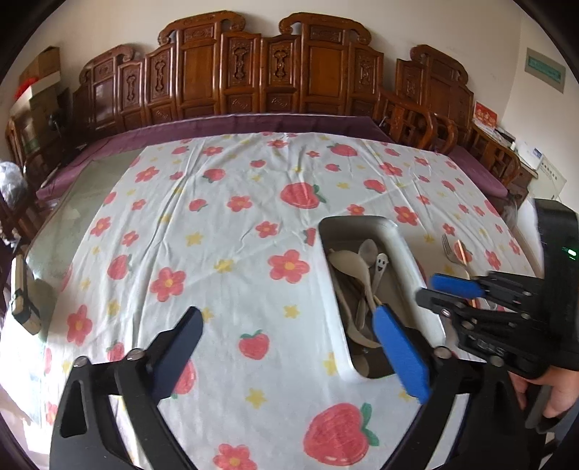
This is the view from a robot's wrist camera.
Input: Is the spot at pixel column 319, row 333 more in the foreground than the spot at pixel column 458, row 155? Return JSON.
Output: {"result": true}
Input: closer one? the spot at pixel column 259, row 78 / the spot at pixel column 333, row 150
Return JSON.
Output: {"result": "spot at pixel column 333, row 150"}
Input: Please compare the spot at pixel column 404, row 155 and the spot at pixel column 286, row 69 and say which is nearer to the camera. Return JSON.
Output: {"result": "spot at pixel column 404, row 155"}
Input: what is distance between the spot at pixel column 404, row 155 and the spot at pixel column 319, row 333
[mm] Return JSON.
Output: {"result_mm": 601}
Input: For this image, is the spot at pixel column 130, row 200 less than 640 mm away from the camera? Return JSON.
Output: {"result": true}
